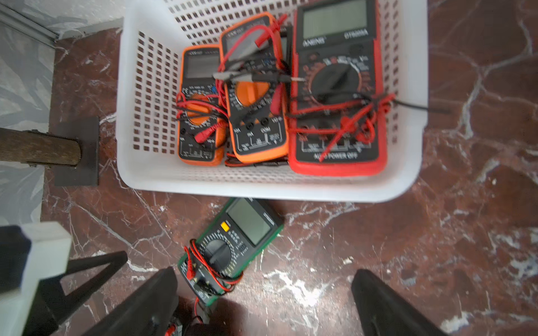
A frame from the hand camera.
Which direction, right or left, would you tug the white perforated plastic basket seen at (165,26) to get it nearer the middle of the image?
right

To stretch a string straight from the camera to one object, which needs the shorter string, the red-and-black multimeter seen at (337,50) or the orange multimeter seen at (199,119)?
the red-and-black multimeter

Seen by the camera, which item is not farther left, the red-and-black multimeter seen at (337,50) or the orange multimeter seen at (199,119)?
the red-and-black multimeter

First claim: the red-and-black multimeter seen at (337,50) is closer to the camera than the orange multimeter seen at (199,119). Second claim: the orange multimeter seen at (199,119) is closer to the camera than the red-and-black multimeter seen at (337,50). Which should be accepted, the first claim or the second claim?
the first claim

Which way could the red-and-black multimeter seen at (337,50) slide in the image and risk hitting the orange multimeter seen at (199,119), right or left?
left

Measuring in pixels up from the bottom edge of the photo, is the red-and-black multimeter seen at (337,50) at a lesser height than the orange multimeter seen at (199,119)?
no

